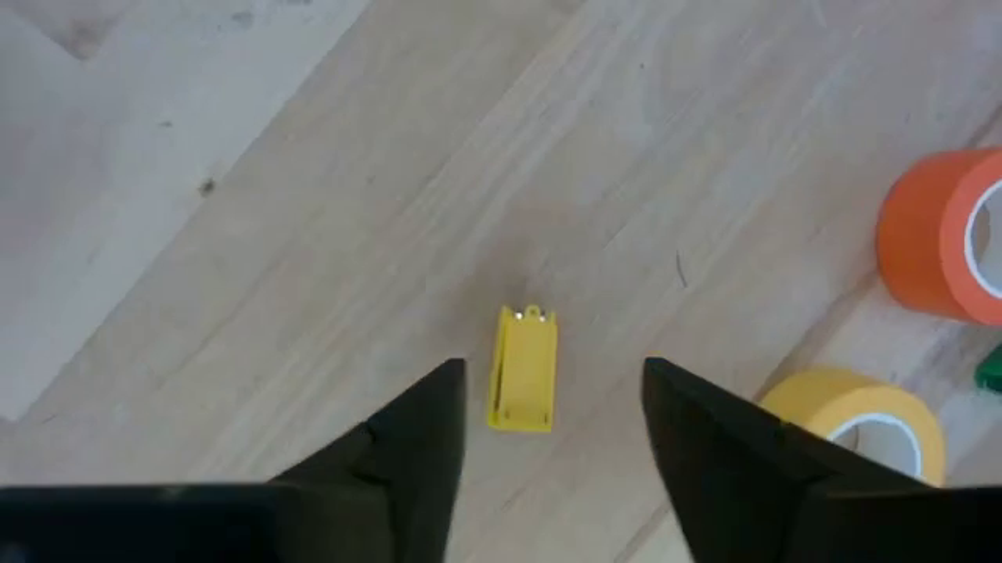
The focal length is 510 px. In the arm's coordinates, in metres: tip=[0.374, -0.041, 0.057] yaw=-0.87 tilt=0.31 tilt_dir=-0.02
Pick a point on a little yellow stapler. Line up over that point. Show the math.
Little yellow stapler: pixel (525, 369)
Where the gripper would land: (509, 334)
Offset right in the picture ~ 0.004 m
Offset up in the picture ~ -0.011 m
Picture right, in the arm's axes = (cos(yaw), sin(yaw)) = (cos(-0.87), sin(-0.87)) = (0.645, -0.764)
Picture up, in the arm's axes = (-sin(yaw), cos(yaw)) = (0.764, 0.645)
Move = offset right * picture right + offset up * picture up = 0.004 * (0.645, -0.764) + (-0.011) * (0.764, 0.645) = (-0.006, -0.010) m
New position = tip + move = (0.374, -0.041) + (-0.006, -0.010) = (0.368, -0.051) m
Length of the move = sqrt((-0.006)**2 + (-0.010)**2) = 0.012 m
Lined up before moving (within 0.02 m)? 0.012 < 0.02, so yes
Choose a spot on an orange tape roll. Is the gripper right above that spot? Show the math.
Orange tape roll: pixel (940, 235)
Where the gripper would land: (509, 334)
Offset right in the picture ~ 0.139 m
Offset up in the picture ~ 0.029 m
Picture right, in the arm's axes = (cos(yaw), sin(yaw)) = (cos(-0.87), sin(-0.87)) = (0.645, -0.764)
Picture up, in the arm's axes = (-sin(yaw), cos(yaw)) = (0.764, 0.645)
Move = offset right * picture right + offset up * picture up = 0.139 * (0.645, -0.764) + 0.029 * (0.764, 0.645) = (0.112, -0.087) m
New position = tip + move = (0.374, -0.041) + (0.112, -0.087) = (0.486, -0.128) m
Length of the move = sqrt(0.112**2 + (-0.087)**2) = 0.142 m
Lined up (within 0.02 m)? 0.142 >= 0.02, so no
